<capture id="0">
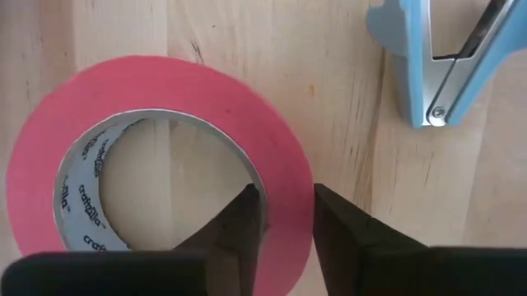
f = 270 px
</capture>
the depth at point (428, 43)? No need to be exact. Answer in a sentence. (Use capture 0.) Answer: Point (428, 43) sits about 4 in away.
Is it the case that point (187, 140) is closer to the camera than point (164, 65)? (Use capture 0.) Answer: no
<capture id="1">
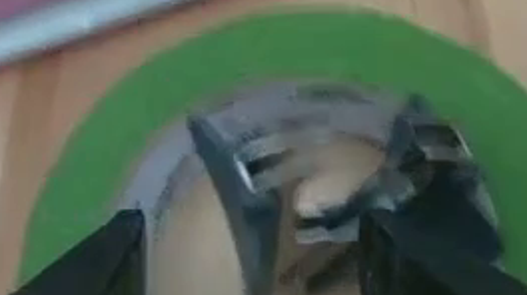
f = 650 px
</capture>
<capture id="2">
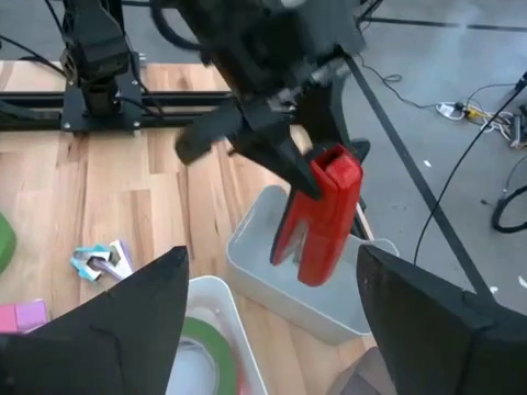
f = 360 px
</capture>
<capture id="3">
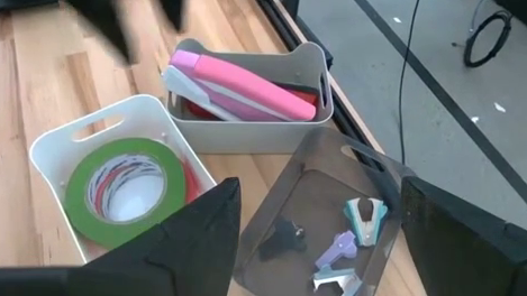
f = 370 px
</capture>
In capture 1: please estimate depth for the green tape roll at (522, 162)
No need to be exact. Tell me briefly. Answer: 5 in or so.
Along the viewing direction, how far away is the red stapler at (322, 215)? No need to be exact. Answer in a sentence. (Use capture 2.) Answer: That's 12 in.
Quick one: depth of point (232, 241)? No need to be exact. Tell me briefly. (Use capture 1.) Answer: 6 in, roughly.
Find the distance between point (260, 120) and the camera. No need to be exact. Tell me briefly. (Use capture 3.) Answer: About 17 in.
